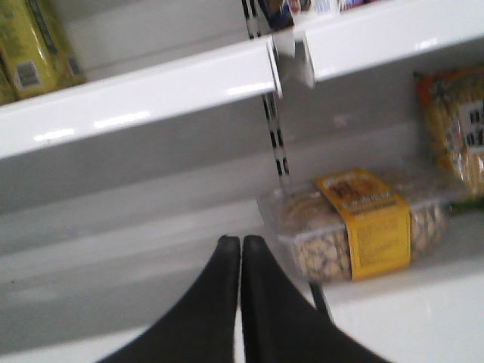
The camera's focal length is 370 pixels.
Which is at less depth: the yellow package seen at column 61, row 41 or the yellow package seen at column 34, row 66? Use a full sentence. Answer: Depth-wise, of the yellow package seen at column 61, row 41 and the yellow package seen at column 34, row 66, the nearer is the yellow package seen at column 34, row 66.
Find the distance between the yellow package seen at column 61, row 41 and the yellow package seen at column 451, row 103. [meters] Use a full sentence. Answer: The distance separating the yellow package seen at column 61, row 41 and the yellow package seen at column 451, row 103 is roughly 0.559 m.
